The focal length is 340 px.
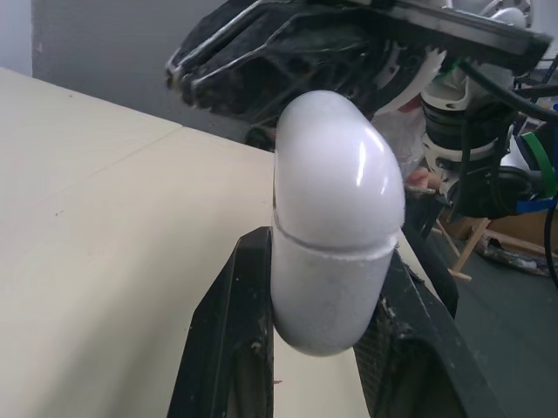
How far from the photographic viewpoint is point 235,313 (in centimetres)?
6.0

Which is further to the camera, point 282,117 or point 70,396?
point 70,396

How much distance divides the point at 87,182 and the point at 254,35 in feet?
1.085

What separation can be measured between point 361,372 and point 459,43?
8.4 cm

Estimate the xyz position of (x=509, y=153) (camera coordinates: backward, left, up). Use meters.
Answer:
(-0.269, -0.181, 0.044)

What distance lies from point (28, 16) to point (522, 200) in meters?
0.866

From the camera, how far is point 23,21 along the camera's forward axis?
657 millimetres

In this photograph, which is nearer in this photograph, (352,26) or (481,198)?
(352,26)

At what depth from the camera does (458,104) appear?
0.771 feet

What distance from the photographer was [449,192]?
296 millimetres

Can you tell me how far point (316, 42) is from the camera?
0.249 feet

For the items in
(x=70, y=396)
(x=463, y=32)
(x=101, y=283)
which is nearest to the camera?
(x=463, y=32)

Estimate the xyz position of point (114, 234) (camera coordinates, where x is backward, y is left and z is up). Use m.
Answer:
(-0.281, 0.136, -0.021)

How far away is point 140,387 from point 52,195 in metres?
0.209

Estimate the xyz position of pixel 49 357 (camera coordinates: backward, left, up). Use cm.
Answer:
(-17.7, 12.1, -7.7)

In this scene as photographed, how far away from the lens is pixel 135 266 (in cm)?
25.6

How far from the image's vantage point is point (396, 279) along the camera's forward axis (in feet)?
0.220

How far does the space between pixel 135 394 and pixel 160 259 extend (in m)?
0.114

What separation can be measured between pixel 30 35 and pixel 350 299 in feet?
2.893

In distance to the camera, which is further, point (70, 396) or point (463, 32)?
point (70, 396)

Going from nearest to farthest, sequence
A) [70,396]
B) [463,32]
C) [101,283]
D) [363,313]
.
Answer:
[363,313], [463,32], [70,396], [101,283]

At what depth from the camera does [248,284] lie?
66 millimetres

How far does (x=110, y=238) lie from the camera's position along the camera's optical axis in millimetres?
276
